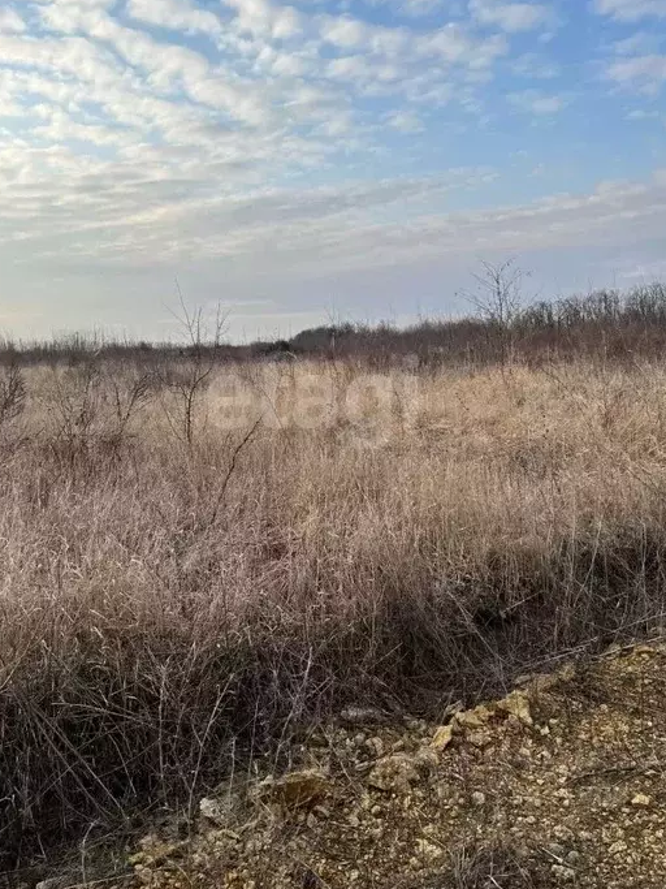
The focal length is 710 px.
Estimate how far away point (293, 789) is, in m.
2.129
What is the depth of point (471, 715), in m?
2.480
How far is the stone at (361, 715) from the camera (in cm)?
257.9
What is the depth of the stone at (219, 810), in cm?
209.2
